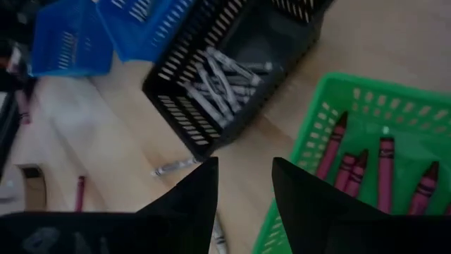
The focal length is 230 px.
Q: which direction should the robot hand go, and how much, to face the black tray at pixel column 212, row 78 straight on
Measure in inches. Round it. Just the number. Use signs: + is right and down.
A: [-1, -1]
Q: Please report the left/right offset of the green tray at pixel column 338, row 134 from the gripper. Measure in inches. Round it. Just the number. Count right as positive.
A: 3
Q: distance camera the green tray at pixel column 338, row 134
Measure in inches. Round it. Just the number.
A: 7
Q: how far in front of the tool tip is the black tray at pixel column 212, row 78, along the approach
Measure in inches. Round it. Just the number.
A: 6
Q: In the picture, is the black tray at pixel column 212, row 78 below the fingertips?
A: no
